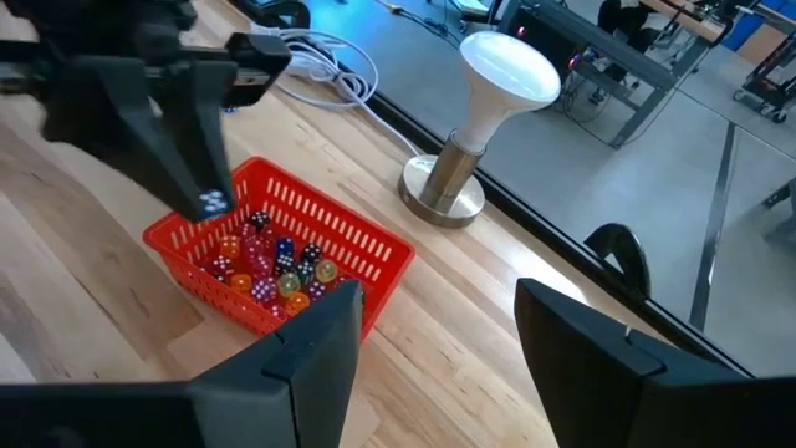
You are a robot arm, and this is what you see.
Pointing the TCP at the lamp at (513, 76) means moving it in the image up.
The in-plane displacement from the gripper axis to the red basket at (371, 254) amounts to 4.0 cm to the left and 8.4 cm down.
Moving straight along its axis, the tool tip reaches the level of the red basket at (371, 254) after 20.3 cm.
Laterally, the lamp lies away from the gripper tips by 7.7 cm to the right.
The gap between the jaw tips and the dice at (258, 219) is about 26.3 cm.
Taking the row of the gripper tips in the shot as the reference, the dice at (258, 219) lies above it.
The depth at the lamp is 33.4 cm.
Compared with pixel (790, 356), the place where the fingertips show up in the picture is higher.
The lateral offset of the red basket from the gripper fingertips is 4.0 cm to the left.
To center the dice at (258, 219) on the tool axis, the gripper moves 13.5 cm to the left and 5.9 cm down.
